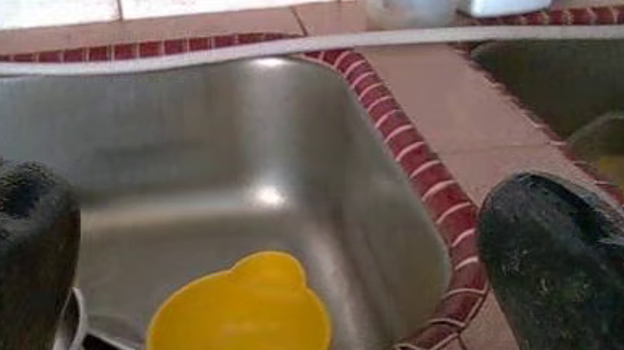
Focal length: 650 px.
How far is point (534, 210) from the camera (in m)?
0.09
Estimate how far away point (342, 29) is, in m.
0.50
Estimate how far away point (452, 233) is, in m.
0.28
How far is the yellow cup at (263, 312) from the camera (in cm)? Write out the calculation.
True size ≈ 10.5 cm
Edges: (150, 319), (326, 309)
Apparent size = √((326 − 150)² + (319 − 309)²) = 176 px
Depth = focal length × true size ÷ apparent size = 650 × 10.5 ÷ 176 = 38.8 cm
